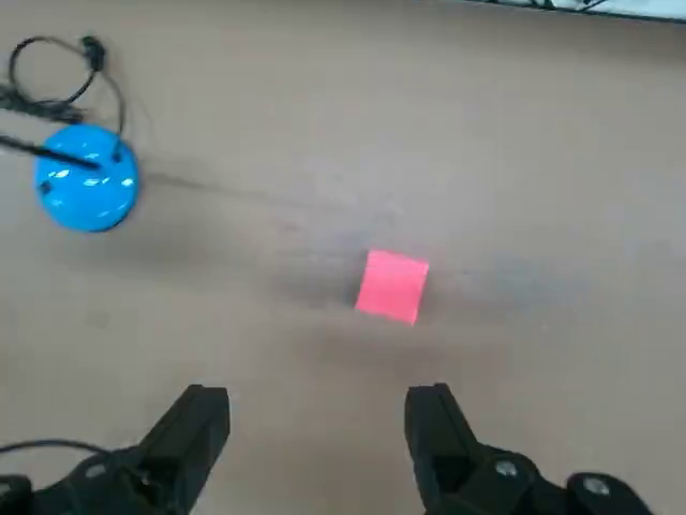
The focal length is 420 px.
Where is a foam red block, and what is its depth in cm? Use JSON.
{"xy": [393, 279], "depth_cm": 40.5}
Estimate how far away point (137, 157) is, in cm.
54.2
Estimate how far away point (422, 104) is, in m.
0.509
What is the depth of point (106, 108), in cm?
54.1
